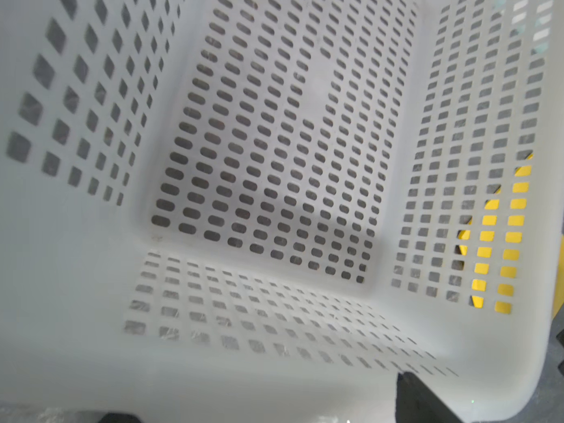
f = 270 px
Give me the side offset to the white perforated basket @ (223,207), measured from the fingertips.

Left: 1.4 in

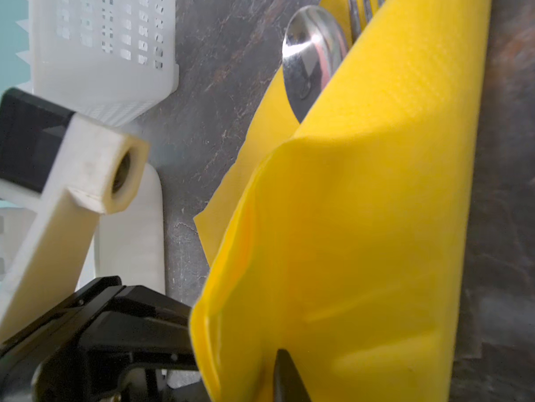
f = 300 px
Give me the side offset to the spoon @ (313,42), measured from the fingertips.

Right: 1.0 in

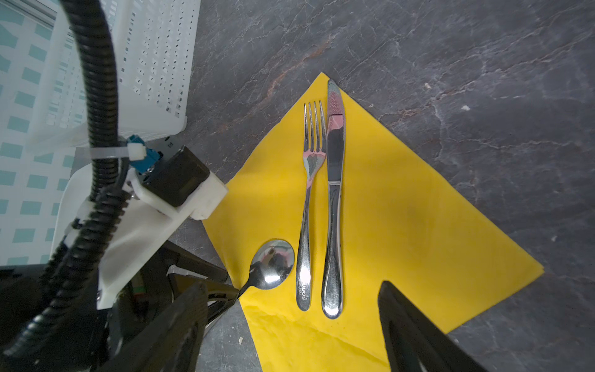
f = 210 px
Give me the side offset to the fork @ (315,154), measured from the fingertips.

Right: 0.9 in

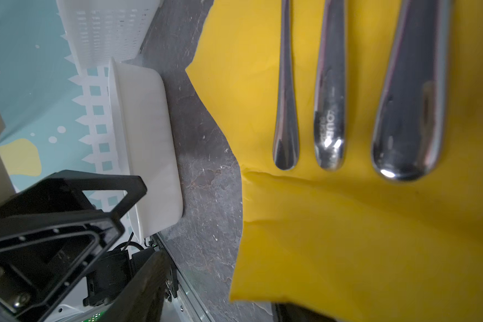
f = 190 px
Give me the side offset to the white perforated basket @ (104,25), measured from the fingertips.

Left: 5.2 in

